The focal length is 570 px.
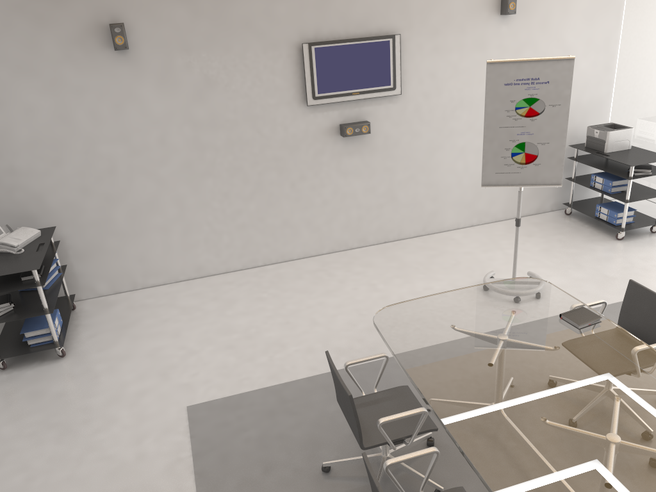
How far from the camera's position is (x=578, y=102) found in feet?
21.7

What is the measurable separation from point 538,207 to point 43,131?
5510 mm

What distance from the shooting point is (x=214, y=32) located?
519 cm

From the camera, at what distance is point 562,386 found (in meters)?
2.94

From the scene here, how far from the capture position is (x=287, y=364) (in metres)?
4.51

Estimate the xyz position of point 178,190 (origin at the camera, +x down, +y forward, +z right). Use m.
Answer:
(-0.55, 5.63, -1.48)

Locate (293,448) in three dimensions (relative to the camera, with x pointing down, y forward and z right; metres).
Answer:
(1.30, 3.66, -0.23)

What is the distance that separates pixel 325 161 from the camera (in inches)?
235

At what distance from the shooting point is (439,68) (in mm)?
5952

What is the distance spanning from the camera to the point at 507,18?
19.6 ft

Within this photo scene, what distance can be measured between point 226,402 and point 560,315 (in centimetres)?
237

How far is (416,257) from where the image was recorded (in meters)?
6.12

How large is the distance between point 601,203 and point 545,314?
3.91 meters

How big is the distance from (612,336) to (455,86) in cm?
356

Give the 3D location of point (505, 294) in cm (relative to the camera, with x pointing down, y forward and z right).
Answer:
(33, 384, 120)

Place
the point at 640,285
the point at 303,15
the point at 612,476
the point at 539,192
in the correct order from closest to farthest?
1. the point at 612,476
2. the point at 640,285
3. the point at 303,15
4. the point at 539,192

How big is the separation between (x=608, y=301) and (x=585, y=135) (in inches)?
102

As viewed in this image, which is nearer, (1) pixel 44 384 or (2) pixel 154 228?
(1) pixel 44 384

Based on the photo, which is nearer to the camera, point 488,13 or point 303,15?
point 303,15

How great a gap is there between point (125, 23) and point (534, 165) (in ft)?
12.2

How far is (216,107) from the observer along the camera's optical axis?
5.44 m

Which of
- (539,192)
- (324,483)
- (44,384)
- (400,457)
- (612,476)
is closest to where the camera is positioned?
(612,476)

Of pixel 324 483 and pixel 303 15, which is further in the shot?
pixel 303 15
